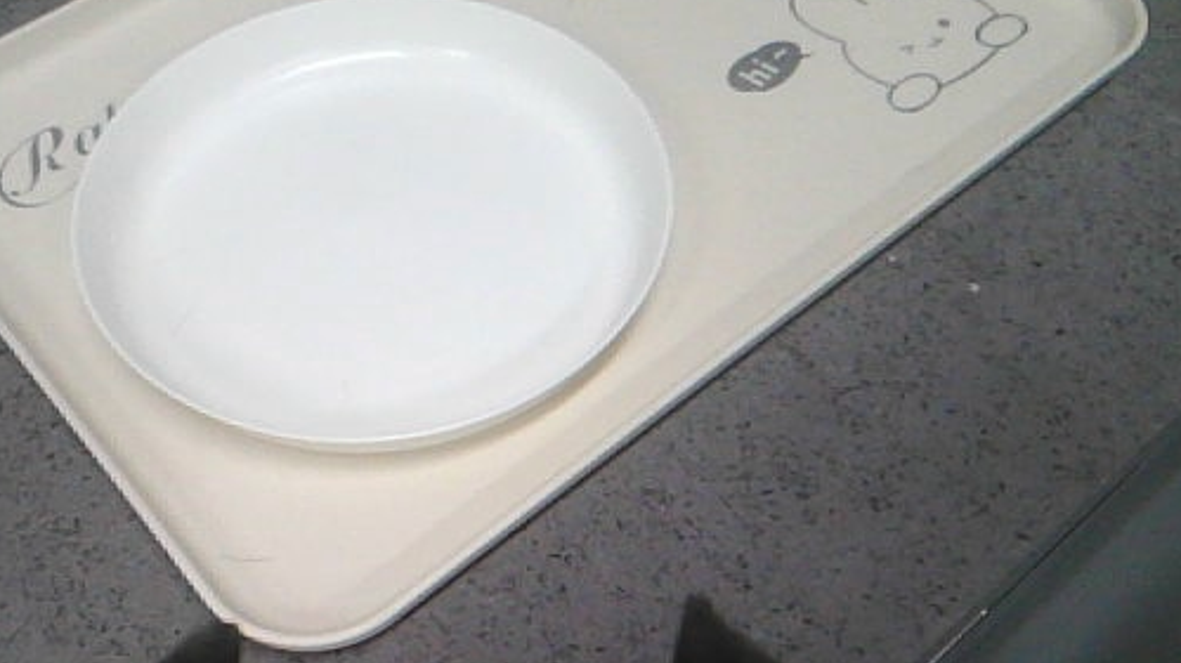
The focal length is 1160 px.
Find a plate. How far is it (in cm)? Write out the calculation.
Position in the image: (372, 220)
Endpoints: (74, 222), (669, 222)
Size in pixels = 669 - 74 = 595 px
True size ≈ 18.2 cm
Depth = focal length * true size / size in pixels = 1160 * 18.2 / 595 = 35.5 cm
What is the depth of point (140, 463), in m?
0.328
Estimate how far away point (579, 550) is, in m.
0.310
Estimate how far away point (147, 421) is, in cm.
33.7
